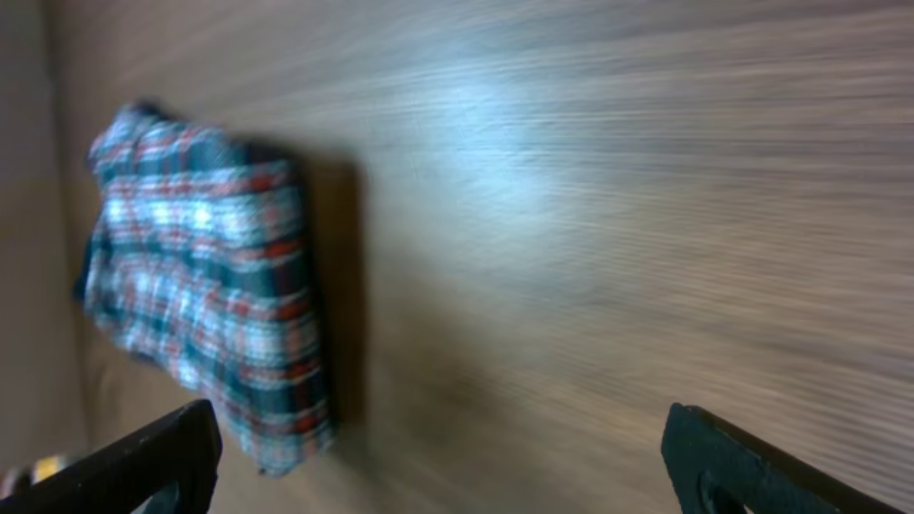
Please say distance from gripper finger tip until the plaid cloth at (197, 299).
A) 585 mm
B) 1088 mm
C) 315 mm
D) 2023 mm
C
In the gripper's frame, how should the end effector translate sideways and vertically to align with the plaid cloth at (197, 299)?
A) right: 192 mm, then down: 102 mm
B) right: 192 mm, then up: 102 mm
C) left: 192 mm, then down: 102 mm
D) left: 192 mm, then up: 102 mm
C
